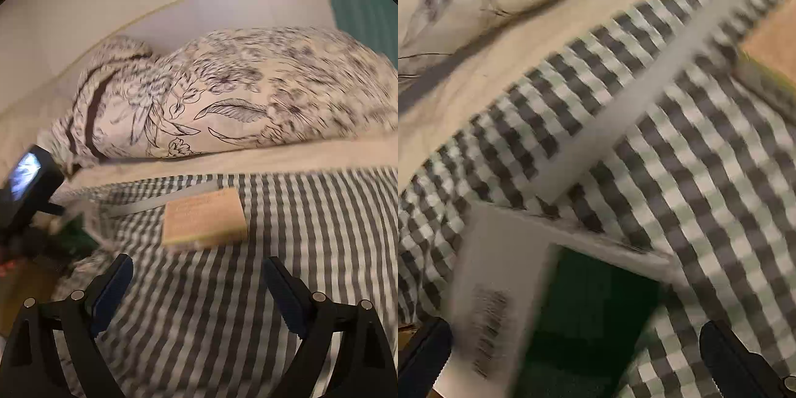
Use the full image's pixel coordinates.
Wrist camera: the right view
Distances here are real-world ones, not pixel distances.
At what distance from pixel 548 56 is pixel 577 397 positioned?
0.21 m

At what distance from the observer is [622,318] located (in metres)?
0.08

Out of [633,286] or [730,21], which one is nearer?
[633,286]

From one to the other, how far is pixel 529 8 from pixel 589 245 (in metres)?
0.22

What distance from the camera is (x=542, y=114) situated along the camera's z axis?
7.60 inches

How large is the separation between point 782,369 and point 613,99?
0.18 metres

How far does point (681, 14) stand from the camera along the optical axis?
176mm

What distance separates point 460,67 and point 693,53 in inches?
8.16

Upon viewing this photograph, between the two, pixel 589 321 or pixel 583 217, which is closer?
pixel 589 321

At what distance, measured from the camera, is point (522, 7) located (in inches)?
7.97

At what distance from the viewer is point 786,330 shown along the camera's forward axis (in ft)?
0.40

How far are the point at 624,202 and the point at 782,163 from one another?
0.09 meters

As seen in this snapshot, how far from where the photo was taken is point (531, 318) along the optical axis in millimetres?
86

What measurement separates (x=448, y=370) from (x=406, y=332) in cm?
5.1

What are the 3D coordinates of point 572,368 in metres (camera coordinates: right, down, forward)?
(-0.007, 0.051, 0.080)

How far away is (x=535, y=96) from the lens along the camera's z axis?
19.7 centimetres

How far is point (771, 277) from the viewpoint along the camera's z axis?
0.13 m

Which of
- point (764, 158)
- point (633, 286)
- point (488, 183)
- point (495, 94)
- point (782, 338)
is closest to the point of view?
point (633, 286)

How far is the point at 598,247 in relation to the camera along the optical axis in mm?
85

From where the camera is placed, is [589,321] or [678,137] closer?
[589,321]

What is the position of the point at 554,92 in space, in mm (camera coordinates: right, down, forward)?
(-28, -73, 194)

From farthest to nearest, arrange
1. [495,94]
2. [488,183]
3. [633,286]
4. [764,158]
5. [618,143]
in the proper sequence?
[495,94] → [488,183] → [618,143] → [764,158] → [633,286]

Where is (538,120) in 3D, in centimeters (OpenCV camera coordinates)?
(-3.8, -5.3, 19.3)
